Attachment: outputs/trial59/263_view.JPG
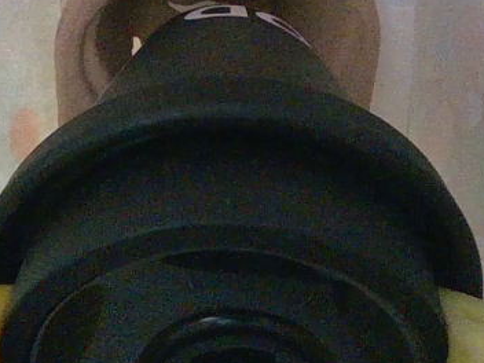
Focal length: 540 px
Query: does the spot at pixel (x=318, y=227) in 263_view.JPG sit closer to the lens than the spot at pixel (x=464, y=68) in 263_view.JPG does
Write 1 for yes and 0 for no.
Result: 1
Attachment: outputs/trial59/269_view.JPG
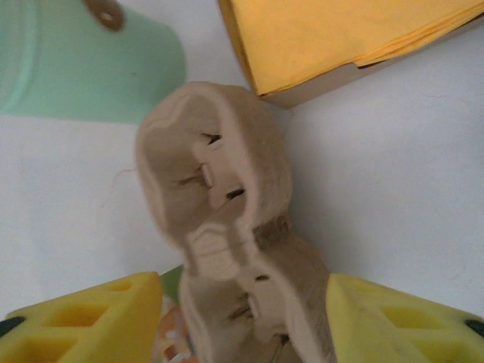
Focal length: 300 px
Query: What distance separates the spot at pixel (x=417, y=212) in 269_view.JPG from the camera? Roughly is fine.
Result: Seen from the camera, the spot at pixel (x=417, y=212) in 269_view.JPG lies at a depth of 20 centimeters.
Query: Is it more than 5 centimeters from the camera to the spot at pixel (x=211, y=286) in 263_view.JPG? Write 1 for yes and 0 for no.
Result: 1
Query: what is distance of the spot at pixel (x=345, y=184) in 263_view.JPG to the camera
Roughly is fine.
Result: The camera sees the spot at pixel (x=345, y=184) in 263_view.JPG at a depth of 8 centimeters.
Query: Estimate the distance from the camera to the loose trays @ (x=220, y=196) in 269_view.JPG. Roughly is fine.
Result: The loose trays @ (x=220, y=196) in 269_view.JPG appears at a camera distance of 23 centimeters.
